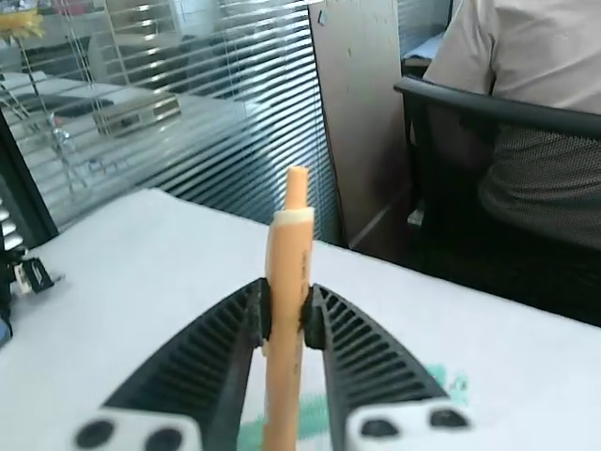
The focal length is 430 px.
Hey, which is nearer the camera, the surface at (126,199) or the surface at (114,267)?
a: the surface at (126,199)
b: the surface at (114,267)

b

What's the 3D distance the surface at (114,267) to the surface at (526,315)?
a: 167 millimetres
b: 286 millimetres
c: 97 millimetres
d: 492 millimetres

d

Checking: how far is the surface at (90,160) from my camera right now?
a: 2091 millimetres
b: 3672 millimetres
c: 1190 millimetres
d: 678 millimetres

d

quick check: the surface at (349,235) or the surface at (464,303) closer to cam?
a: the surface at (464,303)
b: the surface at (349,235)

a

How much deeper does the surface at (223,18) sit in the image than the surface at (526,315)?
a: 163 millimetres
b: 74 millimetres
c: 34 millimetres
d: 359 millimetres

d

